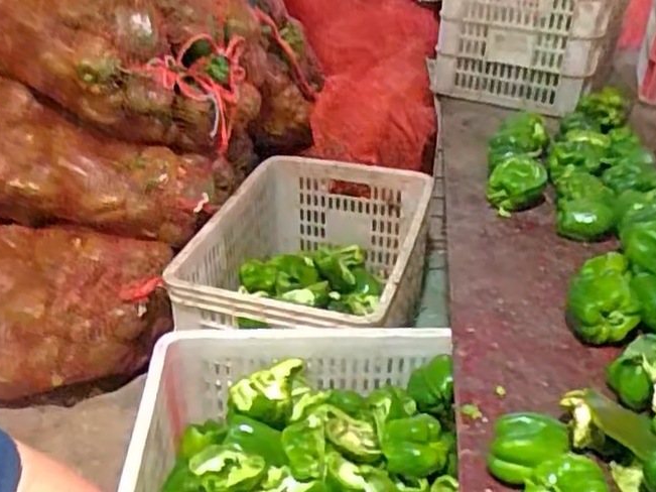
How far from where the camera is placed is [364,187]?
140.5 centimetres

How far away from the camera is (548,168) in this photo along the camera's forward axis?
113.1 cm

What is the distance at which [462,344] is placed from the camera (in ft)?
2.733

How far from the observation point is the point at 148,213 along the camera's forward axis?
118.7 centimetres

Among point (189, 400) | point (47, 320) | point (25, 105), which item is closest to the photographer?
point (189, 400)

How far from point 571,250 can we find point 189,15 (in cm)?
72.2

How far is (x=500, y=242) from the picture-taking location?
1014 mm

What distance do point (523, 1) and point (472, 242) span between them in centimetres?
58.8

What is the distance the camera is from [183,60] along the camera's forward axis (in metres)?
1.157

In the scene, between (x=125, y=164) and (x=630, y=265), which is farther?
(x=125, y=164)

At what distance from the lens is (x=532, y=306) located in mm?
890

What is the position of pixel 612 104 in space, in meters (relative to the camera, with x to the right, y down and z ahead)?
(0.496, -0.247, 1.214)

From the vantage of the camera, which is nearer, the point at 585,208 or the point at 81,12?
the point at 585,208

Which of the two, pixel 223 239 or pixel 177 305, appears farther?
pixel 223 239

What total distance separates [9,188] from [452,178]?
0.789m

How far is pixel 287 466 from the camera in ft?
2.612

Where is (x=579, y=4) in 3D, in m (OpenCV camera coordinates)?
(0.482, -0.462, 1.327)

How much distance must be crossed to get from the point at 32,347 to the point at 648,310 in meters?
0.922

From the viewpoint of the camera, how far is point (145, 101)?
44.69 inches

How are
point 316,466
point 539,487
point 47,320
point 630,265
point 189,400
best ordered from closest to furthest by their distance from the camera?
1. point 539,487
2. point 316,466
3. point 630,265
4. point 189,400
5. point 47,320

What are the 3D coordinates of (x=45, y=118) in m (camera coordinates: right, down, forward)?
(-0.517, -0.233, 1.243)

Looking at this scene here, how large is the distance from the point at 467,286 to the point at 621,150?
1.480ft

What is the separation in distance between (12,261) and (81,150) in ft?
0.759
